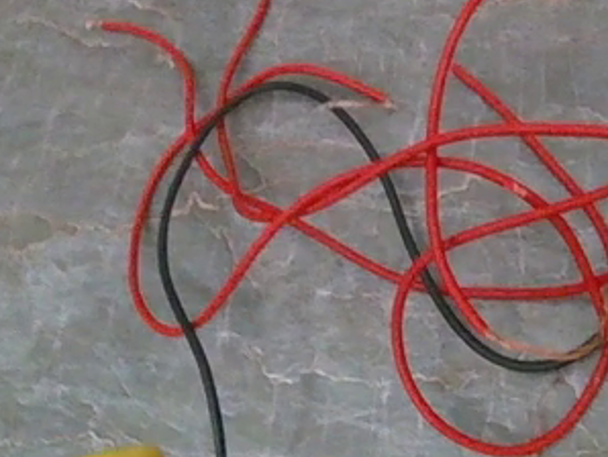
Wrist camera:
Input: Work out how far the spot at pixel [560, 82] is from the camera's viewpoint. (in meters) Leave out the unit.
Output: 0.246
Input: Work out how far the spot at pixel [17, 292] is from the camera's viewpoint. (in meters) Leave out the unit.
Output: 0.330
Input: Work out how far the spot at pixel [190, 305] is from the camera's viewpoint. (in meters) Leave out the unit.
Output: 0.290
Input: Work out how far the spot at pixel [315, 135] is from the camera's viewpoint. (in meters) Leave out the unit.
Output: 0.284
Input: Work out how far the spot at pixel [490, 451] is from the camera's viewpoint. (in meters) Leave out the unit.
Output: 0.219
Input: Work out how far the spot at pixel [137, 90] is from the camera's viewpoint. (in meters) Leave out the unit.
Output: 0.330
Input: From this vantage point, how far off is the spot at pixel [560, 192], in meters? Leave out the unit.
Output: 0.237
Input: How far apart, point to point, are the spot at pixel [137, 90] and the spot at pixel [190, 305], in meters? Leave out the unit.
Output: 0.096
